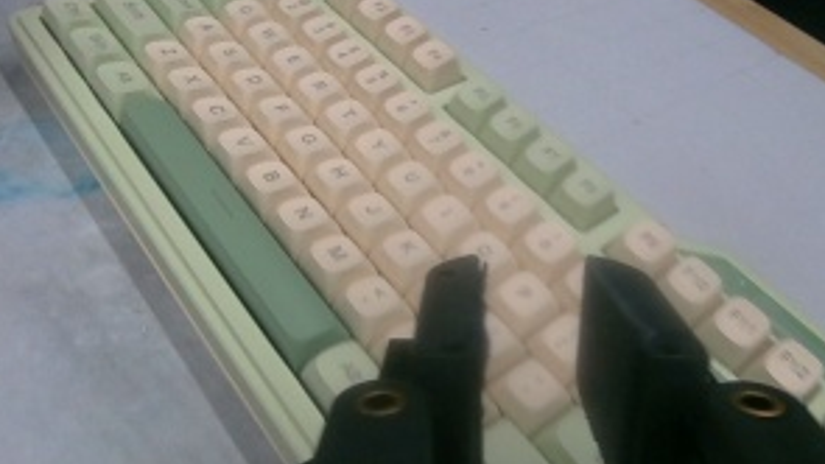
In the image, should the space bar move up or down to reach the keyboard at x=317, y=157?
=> up
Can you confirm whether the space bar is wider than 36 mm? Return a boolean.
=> False
